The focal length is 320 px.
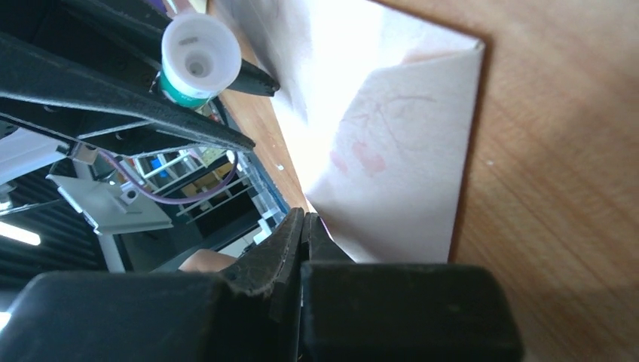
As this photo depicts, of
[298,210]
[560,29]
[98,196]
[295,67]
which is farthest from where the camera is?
[98,196]

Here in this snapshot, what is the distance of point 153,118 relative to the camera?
0.111 m

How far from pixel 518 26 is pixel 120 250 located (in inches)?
153.98

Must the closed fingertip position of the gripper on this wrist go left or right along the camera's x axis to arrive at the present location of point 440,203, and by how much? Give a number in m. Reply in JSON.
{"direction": "right", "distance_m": 0.032}

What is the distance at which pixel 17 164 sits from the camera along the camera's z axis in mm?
395

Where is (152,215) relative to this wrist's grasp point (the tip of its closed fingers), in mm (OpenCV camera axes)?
(-548, 104, 940)

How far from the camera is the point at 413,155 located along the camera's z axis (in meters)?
0.067

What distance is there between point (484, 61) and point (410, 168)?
32mm

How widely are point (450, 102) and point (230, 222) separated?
14.912 ft

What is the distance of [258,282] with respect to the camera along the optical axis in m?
0.072

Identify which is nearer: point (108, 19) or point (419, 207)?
point (419, 207)

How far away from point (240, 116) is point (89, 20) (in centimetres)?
19.8

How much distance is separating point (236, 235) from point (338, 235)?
428.6 cm

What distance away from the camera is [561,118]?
37mm

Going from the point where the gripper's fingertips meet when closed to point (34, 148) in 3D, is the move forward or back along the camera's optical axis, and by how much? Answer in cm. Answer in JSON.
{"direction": "forward", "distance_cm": 24.9}

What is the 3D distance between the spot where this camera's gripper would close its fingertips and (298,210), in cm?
0.5

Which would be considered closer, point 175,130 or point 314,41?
point 314,41

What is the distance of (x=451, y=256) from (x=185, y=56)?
82 mm

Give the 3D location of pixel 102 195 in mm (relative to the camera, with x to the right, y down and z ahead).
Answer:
(-597, 46, 894)

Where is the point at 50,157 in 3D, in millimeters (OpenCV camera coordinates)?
(-354, -29, 425)

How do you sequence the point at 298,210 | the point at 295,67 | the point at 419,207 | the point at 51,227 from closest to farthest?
the point at 419,207 < the point at 295,67 < the point at 298,210 < the point at 51,227

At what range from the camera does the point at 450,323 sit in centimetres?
3.0

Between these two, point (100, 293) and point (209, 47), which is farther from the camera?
point (209, 47)

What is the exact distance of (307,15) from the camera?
7.8 cm

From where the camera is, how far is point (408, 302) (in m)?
0.032

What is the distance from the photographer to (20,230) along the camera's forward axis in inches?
109.16

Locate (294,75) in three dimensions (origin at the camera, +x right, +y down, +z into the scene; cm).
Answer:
(-0.7, -3.5, 11.0)
